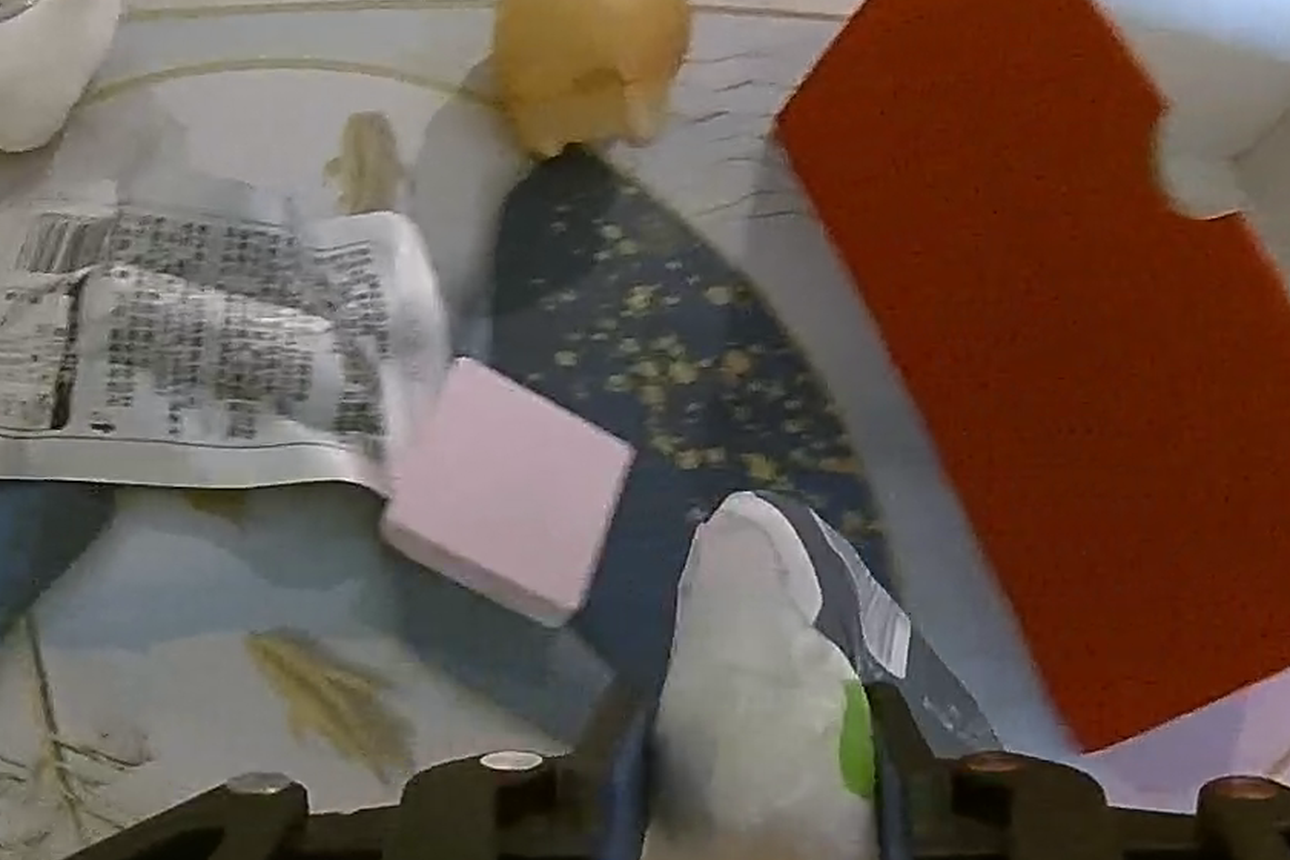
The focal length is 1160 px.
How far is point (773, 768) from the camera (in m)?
0.13
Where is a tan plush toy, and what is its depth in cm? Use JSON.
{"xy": [596, 33], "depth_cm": 25.9}
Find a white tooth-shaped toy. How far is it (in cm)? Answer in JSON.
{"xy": [5, 48], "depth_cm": 19.4}
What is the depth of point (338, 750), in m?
0.19
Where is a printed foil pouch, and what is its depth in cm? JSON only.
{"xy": [181, 347], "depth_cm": 19.4}
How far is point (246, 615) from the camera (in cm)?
19.5
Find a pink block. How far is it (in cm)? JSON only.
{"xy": [512, 509], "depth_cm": 22.2}
